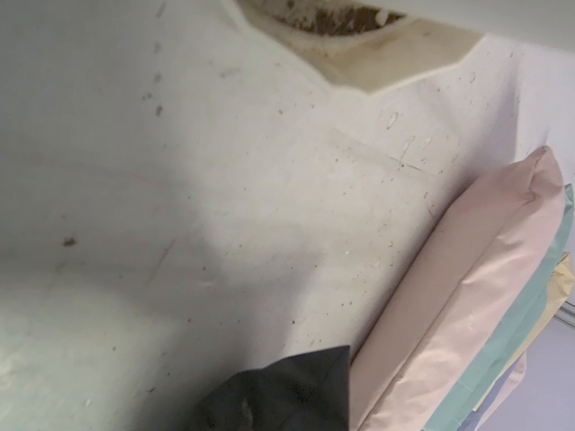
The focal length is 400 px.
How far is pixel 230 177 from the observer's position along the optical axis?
100 millimetres

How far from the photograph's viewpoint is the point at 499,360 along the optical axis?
335 mm

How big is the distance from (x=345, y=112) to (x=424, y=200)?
0.290ft

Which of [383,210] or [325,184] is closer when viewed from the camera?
[325,184]

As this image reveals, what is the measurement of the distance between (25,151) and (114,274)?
0.109 feet

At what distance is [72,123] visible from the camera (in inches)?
2.64

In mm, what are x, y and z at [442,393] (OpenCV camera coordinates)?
(75, 83, 206)

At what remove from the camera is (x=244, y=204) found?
0.11 meters

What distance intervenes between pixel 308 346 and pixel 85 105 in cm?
13.9

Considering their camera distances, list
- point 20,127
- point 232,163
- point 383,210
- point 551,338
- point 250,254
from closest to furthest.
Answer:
point 20,127
point 232,163
point 250,254
point 383,210
point 551,338

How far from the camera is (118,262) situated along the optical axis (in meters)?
0.09

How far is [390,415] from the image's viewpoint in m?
0.20

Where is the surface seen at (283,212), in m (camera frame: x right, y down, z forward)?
(-0.002, -0.001, 0.122)

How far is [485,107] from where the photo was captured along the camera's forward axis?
0.648 ft

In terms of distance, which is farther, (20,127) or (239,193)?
(239,193)

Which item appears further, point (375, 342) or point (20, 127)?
point (375, 342)

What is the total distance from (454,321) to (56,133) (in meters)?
0.18

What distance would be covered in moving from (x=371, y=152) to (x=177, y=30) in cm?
8.6

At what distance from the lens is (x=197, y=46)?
3.09 inches

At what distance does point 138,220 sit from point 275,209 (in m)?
0.04

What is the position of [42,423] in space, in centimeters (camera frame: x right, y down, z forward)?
(-6.0, 4.8, 8.9)

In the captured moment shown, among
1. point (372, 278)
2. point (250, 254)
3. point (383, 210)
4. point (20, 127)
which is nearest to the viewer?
point (20, 127)

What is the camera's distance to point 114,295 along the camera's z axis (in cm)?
8.9
